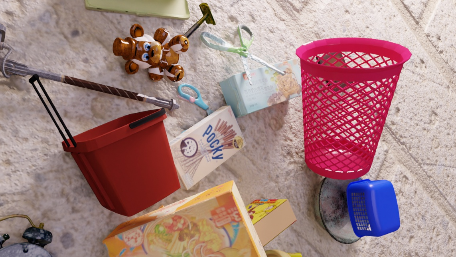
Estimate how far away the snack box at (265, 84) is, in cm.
70.4
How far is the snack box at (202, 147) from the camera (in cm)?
63.1
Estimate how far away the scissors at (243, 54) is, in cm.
67.6
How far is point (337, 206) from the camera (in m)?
0.75
